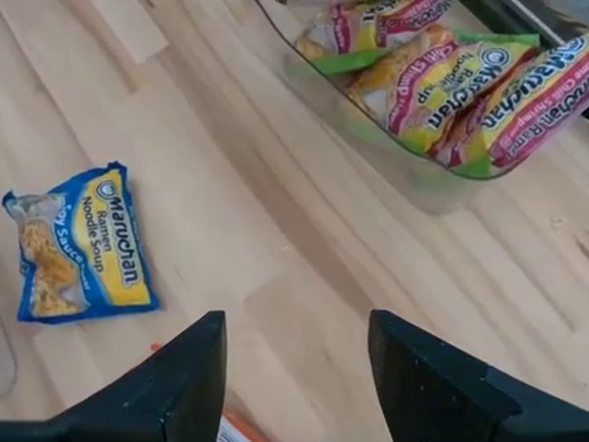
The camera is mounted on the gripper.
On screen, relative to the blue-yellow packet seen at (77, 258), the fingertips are lower.
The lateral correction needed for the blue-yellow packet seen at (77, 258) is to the left.
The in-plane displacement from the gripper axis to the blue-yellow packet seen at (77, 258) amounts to 16.6 cm left and 8.3 cm down.
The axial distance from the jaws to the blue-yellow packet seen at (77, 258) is 25.6 cm.
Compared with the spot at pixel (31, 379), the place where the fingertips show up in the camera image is higher.
